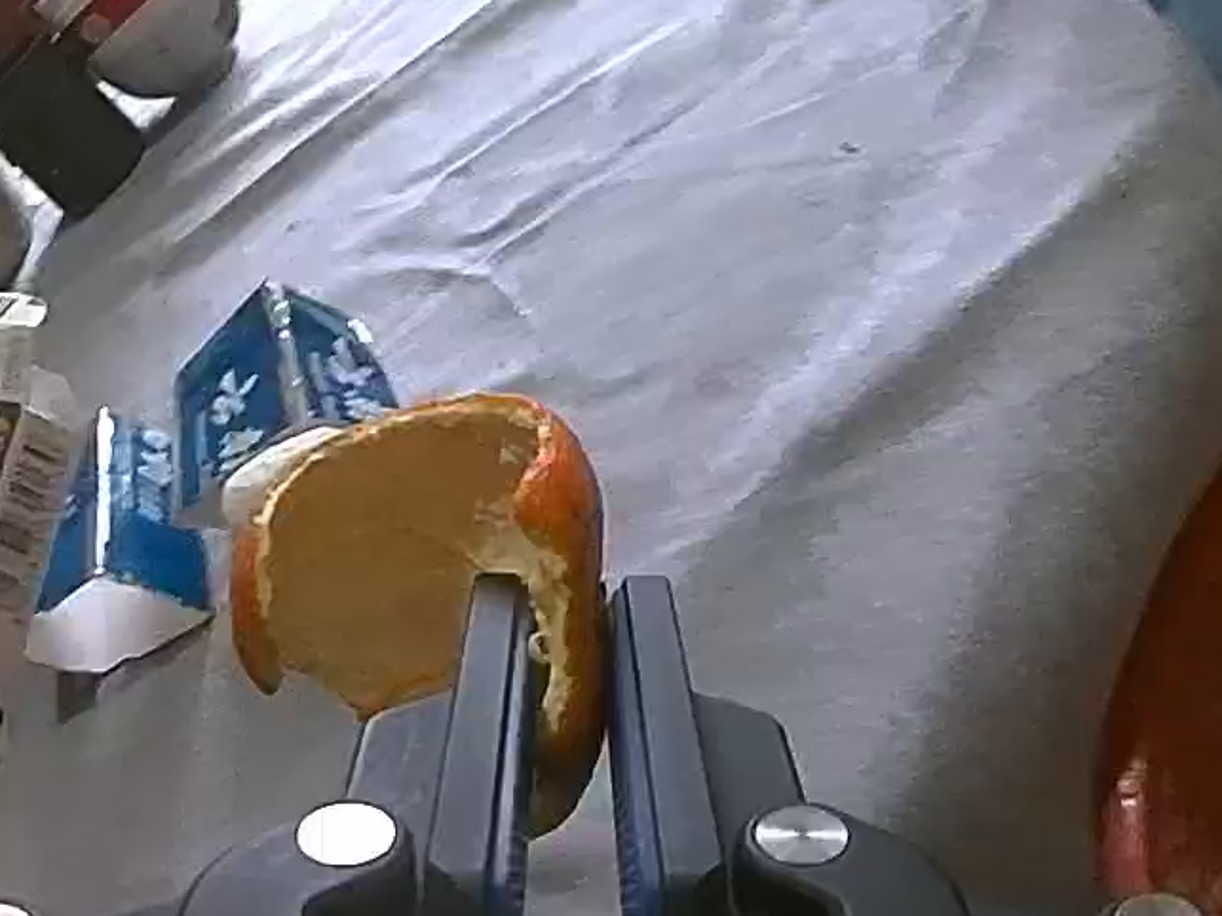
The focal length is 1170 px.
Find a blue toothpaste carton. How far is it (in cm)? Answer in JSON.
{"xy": [287, 369], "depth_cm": 35.7}
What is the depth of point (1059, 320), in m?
0.254
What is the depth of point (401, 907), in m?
0.075
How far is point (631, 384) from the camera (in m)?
0.329
